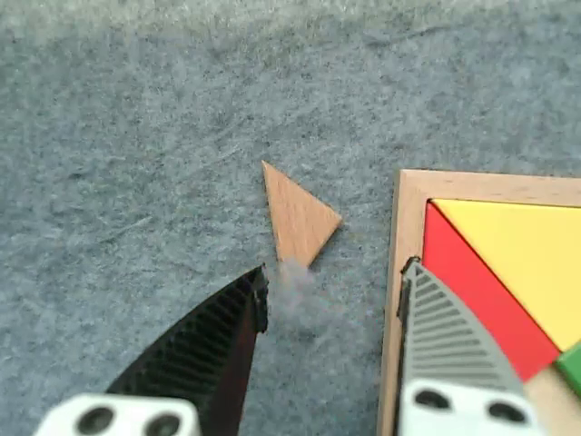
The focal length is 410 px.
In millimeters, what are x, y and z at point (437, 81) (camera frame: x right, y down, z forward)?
(52, -48, 146)

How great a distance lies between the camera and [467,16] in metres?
0.145

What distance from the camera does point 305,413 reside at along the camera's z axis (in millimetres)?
155

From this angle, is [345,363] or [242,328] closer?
[242,328]

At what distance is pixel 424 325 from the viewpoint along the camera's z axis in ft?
0.314

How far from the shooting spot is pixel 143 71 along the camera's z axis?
0.495 ft

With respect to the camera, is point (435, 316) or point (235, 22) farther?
point (235, 22)

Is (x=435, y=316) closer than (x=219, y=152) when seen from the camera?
Yes

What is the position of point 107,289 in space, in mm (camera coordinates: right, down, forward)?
(-69, 27, 156)

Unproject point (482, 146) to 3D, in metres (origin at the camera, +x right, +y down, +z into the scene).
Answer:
(0.068, -0.025, 0.147)

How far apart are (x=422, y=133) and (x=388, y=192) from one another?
24 millimetres

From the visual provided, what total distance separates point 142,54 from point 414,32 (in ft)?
0.323

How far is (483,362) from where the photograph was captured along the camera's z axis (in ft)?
0.272

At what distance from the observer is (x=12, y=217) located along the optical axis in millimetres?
156

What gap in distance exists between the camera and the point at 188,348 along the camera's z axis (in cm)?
9.4

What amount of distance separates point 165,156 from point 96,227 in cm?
3.8

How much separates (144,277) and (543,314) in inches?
5.57

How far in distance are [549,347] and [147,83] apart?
16.9cm

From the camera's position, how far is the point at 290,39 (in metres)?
0.148

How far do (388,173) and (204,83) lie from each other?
0.245ft

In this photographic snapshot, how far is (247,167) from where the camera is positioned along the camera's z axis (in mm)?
151
